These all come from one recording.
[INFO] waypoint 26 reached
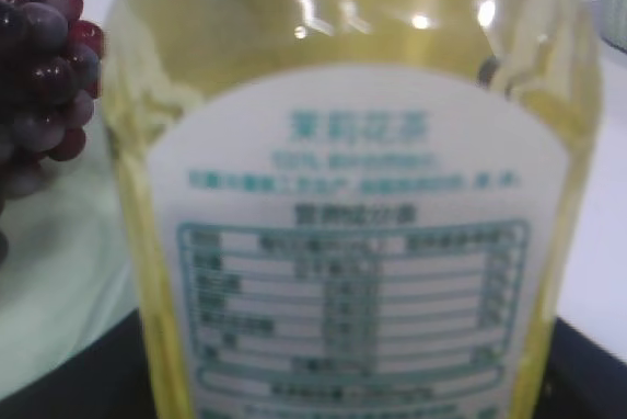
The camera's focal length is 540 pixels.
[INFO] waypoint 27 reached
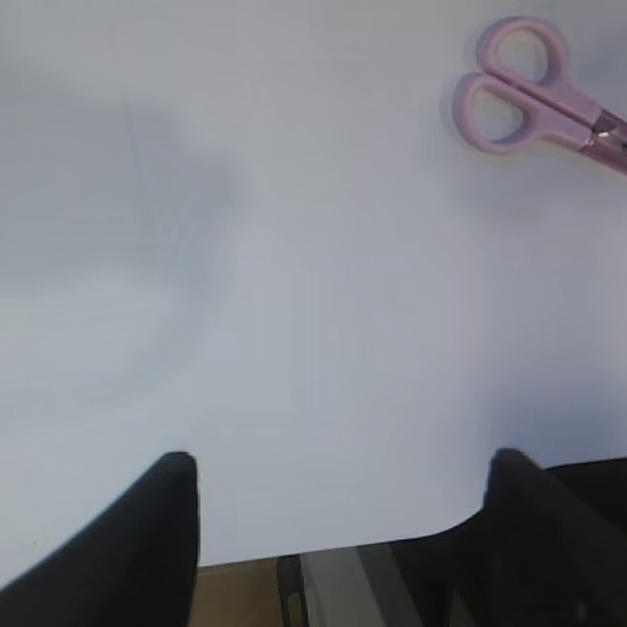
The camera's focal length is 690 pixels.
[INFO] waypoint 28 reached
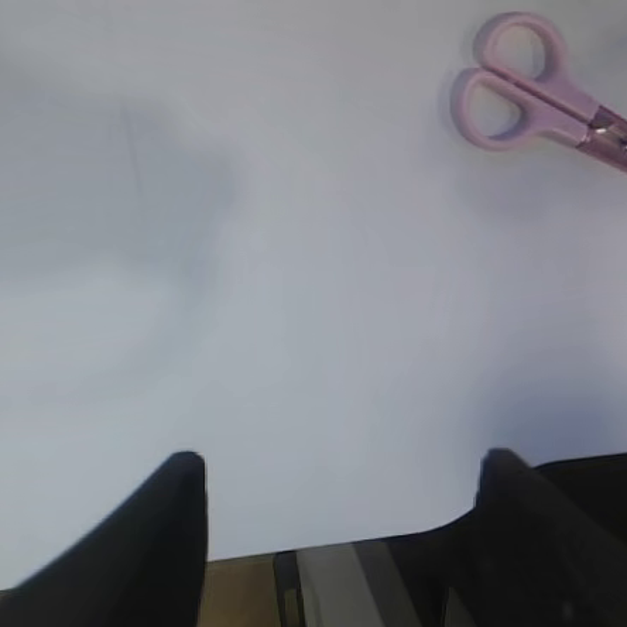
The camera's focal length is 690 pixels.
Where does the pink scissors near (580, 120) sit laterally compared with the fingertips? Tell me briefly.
Should be 9.8 cm to the right.
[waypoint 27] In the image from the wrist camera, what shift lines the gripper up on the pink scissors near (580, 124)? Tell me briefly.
The move is 9.8 cm to the right and 4.7 cm up.
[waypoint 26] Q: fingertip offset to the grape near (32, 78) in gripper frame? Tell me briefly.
11.2 cm to the left, 3.2 cm up and 9.6 cm forward in the hand's frame.
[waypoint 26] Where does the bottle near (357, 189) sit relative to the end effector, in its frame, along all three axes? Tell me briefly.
About 0.0 cm to the right, 5.4 cm up and 5.0 cm back.
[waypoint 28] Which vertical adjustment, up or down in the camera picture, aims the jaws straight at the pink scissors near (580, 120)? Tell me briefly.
Needs to go up.
